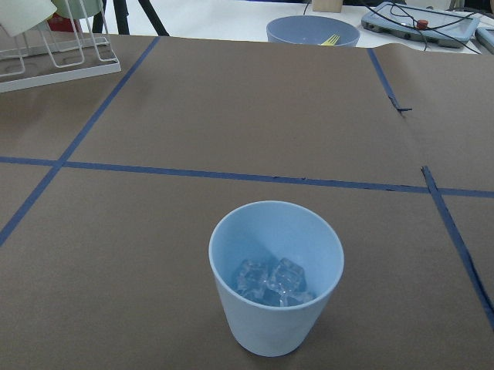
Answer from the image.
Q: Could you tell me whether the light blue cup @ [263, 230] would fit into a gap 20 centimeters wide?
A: Yes
